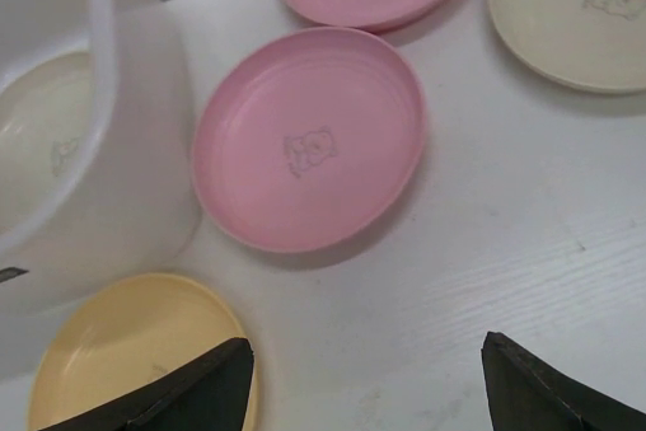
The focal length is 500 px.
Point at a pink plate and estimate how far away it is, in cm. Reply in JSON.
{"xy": [312, 134], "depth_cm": 42.3}
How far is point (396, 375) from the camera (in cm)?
35.6
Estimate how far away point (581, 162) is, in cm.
36.3
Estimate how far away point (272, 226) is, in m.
0.408
